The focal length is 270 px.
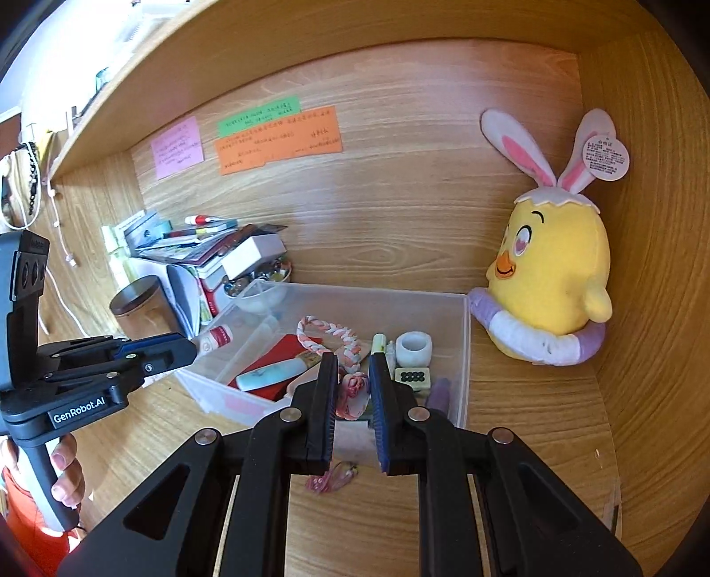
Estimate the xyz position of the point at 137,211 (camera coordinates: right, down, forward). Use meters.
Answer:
(-0.462, -0.180, 0.444)

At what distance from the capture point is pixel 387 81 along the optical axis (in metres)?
0.250

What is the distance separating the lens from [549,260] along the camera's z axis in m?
0.182

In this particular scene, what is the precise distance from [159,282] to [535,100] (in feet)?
1.796

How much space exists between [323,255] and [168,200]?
1.154 feet

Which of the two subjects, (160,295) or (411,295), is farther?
(160,295)

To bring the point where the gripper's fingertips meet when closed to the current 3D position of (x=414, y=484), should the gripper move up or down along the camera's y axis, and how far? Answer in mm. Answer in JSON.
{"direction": "down", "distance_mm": 115}

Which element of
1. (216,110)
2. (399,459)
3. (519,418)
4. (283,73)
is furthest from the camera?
(216,110)

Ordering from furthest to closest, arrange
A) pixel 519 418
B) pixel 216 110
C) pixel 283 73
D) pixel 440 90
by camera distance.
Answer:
pixel 216 110 → pixel 283 73 → pixel 440 90 → pixel 519 418

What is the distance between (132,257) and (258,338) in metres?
0.261

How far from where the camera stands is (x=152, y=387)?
0.973 feet

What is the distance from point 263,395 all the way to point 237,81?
15.34 inches

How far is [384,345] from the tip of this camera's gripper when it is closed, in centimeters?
17.4

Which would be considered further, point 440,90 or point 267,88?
point 267,88

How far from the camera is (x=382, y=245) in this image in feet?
1.240

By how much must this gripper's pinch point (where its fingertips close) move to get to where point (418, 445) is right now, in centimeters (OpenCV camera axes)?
(1.8, 0.7, -6.1)

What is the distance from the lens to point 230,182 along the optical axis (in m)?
0.387

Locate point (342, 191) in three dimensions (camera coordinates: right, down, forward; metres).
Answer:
(-0.010, -0.139, 0.351)

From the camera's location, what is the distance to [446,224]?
334mm

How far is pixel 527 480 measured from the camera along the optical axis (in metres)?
0.047

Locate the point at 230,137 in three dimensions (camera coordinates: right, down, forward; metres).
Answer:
(-0.183, -0.240, 0.340)

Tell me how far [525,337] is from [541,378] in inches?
3.60

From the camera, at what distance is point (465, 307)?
24.1 centimetres

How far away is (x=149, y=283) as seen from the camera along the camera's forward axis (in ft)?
1.019

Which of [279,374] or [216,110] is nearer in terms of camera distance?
[279,374]

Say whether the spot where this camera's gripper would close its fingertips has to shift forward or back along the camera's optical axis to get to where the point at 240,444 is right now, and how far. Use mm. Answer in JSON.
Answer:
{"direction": "back", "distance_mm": 62}

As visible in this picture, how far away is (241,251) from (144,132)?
330mm
